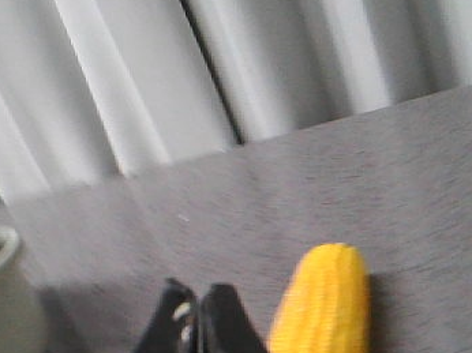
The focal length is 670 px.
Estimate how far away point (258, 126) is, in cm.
74.8
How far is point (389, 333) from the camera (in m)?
0.387
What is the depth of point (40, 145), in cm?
81.5
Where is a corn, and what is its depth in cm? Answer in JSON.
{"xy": [318, 338], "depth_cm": 33.3}
